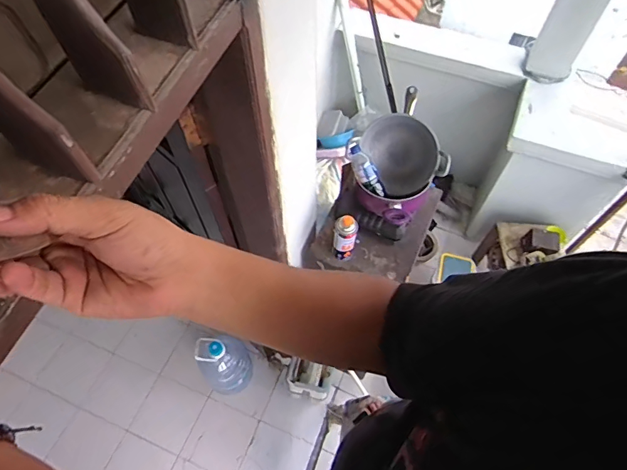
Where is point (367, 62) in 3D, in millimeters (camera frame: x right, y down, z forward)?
(288, -925, 2340)

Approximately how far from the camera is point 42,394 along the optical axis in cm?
209.6

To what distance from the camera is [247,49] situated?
25.48 inches

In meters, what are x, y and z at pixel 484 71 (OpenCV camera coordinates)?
(0.859, -0.824, 2.190)

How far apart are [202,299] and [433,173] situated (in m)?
1.163

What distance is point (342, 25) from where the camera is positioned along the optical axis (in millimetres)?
2226

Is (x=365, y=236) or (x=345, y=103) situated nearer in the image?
(x=365, y=236)

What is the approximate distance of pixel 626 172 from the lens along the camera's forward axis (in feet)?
6.655

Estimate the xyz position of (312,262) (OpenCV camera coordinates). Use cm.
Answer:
(-0.3, 9.0, 144.4)

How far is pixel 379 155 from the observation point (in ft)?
4.291

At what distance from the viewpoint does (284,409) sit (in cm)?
219.7

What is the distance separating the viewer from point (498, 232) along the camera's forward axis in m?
2.478

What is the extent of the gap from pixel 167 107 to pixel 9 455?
0.355 meters

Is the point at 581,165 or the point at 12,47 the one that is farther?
the point at 581,165

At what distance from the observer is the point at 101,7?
19.88 inches

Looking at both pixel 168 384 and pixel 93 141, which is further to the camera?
pixel 168 384

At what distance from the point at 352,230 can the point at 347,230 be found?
0.050 feet

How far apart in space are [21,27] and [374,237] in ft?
3.646

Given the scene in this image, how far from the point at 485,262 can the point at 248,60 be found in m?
2.230

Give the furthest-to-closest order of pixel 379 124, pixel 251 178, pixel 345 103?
pixel 345 103 > pixel 379 124 > pixel 251 178

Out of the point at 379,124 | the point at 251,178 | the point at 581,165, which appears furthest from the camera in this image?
the point at 581,165

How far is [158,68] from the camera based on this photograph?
0.495m

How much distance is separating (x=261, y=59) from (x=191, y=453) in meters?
2.049
